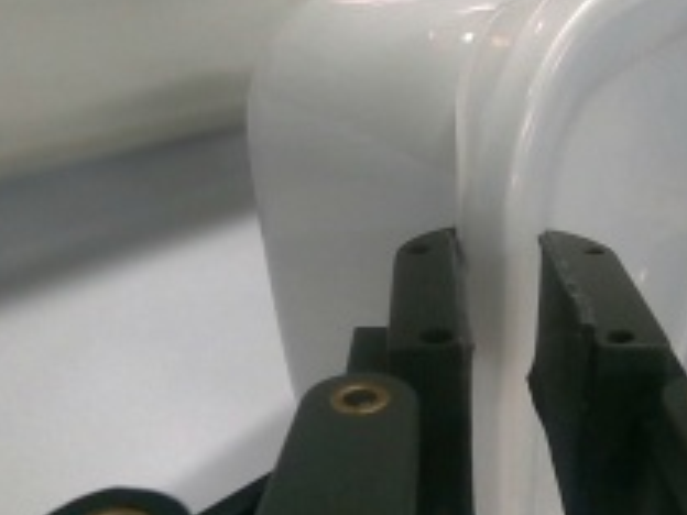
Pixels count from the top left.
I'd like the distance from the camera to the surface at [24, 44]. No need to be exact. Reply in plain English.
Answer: 29 centimetres or so.
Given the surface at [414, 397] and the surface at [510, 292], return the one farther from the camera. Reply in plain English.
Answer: The surface at [510, 292] is deeper.
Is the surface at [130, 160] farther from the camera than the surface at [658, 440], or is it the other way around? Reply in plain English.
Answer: I'd go with the surface at [130, 160].
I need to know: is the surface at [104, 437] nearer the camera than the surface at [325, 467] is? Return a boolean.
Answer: false
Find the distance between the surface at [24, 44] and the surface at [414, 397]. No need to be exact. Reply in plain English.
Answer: approx 27 centimetres
